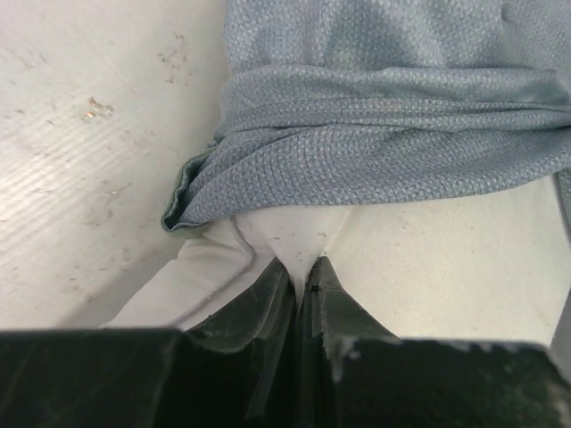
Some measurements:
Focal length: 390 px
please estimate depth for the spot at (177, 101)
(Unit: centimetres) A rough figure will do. Approximately 30 centimetres.
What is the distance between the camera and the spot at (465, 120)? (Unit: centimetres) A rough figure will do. Approximately 16 centimetres.
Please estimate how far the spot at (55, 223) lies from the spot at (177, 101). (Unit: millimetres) Approximately 122 millimetres.
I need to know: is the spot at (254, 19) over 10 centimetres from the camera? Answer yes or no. Yes.
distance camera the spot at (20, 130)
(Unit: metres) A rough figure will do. Approximately 0.27 metres.
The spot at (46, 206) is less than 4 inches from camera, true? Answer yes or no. No.
